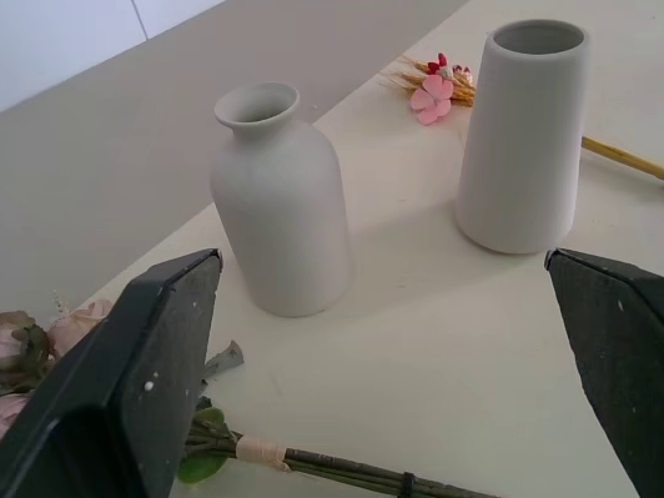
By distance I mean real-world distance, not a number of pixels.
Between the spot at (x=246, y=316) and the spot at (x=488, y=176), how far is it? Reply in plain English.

roughly 0.183 m

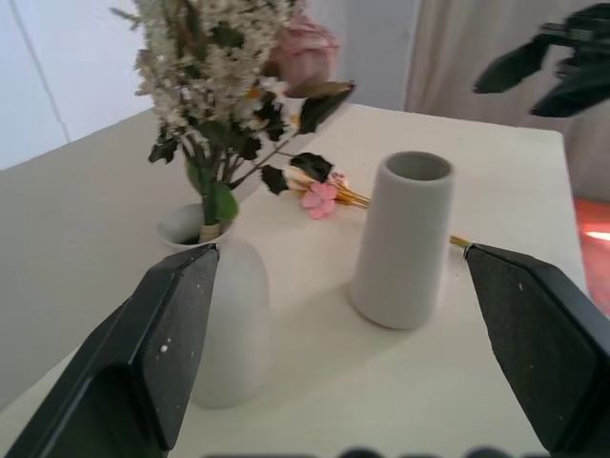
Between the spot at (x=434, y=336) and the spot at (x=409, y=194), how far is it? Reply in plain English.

roughly 0.133 m

